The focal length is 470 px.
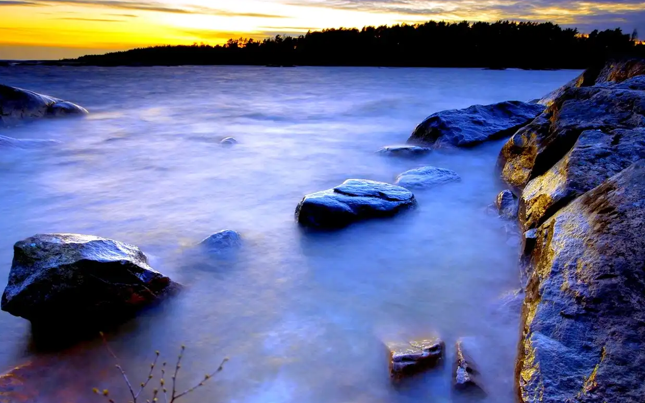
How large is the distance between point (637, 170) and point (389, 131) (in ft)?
26.3

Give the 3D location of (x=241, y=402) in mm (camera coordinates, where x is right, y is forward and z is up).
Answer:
(-529, 2984, -1300)

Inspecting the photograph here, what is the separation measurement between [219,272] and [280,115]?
10191mm

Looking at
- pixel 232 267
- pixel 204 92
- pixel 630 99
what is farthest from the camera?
pixel 204 92

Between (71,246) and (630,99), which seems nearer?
(71,246)

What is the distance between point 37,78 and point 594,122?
2200cm

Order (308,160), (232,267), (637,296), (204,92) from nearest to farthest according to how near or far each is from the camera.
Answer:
(637,296) < (232,267) < (308,160) < (204,92)

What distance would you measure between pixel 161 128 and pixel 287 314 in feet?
31.7

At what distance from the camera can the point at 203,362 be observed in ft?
11.1

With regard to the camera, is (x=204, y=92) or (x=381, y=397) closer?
(x=381, y=397)

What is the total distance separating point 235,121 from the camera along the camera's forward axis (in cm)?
1330

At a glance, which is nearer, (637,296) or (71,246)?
(637,296)

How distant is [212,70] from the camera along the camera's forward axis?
26051mm

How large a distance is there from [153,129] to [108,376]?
32.8 feet

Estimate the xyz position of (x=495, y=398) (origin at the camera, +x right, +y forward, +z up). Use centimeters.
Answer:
(107, 295, -123)

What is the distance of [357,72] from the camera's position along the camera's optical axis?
2380 cm

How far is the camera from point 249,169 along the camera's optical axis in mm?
8471

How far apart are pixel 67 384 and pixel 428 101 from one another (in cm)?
1420

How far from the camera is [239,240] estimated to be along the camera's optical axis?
520 centimetres

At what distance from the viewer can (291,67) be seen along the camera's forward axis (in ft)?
87.8

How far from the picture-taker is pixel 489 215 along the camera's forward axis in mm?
5971

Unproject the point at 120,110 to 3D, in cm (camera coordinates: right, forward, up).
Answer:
(-639, 1461, 287)

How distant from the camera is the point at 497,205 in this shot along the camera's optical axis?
20.5 feet
